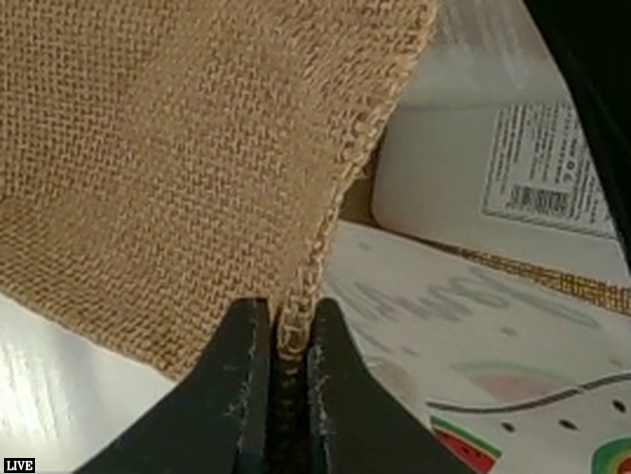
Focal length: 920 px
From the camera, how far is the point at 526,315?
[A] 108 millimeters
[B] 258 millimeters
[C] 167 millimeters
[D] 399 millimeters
B
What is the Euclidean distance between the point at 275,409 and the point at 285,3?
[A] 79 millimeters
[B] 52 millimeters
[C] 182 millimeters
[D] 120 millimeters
A
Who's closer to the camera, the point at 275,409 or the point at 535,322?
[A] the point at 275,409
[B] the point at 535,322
A
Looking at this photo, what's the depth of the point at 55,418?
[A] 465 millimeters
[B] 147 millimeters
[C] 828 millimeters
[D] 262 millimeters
D
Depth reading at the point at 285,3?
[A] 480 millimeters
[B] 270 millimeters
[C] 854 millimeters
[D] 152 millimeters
D
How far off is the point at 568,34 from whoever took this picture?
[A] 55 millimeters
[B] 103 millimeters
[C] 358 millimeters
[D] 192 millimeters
D
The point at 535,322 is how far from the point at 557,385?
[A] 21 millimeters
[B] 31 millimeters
B
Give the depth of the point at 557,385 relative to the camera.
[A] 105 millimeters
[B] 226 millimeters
B
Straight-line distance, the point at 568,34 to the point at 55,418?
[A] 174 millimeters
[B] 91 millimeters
A
